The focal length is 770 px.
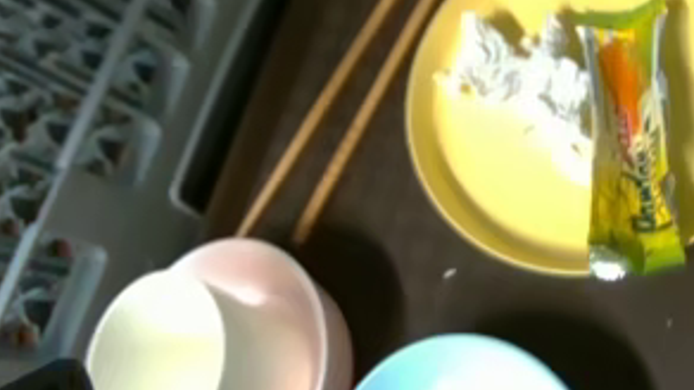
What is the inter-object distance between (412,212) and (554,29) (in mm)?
118

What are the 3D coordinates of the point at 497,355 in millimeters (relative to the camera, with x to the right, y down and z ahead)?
(65, 68, 325)

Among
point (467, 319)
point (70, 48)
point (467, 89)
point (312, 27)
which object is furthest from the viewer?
point (70, 48)

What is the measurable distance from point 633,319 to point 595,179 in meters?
0.065

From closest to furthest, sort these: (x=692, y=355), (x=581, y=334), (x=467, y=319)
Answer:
(x=692, y=355)
(x=581, y=334)
(x=467, y=319)

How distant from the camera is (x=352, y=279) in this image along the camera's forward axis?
40.9cm

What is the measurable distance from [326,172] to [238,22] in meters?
0.103

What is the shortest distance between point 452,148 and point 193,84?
0.150m

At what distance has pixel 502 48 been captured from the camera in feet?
1.231

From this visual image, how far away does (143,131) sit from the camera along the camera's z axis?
0.430 m

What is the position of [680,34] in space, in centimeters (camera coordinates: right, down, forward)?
(16.0, -7.7, 34.7)

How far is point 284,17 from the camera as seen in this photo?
0.481 meters

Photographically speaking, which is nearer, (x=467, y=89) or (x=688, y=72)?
(x=688, y=72)

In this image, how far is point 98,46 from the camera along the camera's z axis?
54.5 cm

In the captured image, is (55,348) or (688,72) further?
(55,348)

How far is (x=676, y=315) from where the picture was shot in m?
0.320

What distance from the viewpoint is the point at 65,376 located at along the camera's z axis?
9.9cm

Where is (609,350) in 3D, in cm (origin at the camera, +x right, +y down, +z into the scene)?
(11.6, 6.9, 33.1)

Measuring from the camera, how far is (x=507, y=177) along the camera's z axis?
377 mm

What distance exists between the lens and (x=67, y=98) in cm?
55.4

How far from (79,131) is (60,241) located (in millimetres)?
56

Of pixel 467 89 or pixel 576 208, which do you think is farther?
pixel 467 89

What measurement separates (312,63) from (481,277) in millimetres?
172
